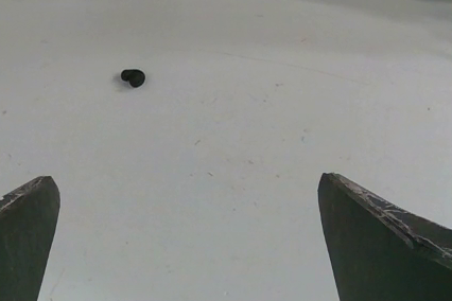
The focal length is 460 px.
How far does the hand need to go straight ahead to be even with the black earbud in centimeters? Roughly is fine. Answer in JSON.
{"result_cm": 28}
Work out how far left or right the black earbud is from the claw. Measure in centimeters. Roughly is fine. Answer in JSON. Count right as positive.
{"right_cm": -6}
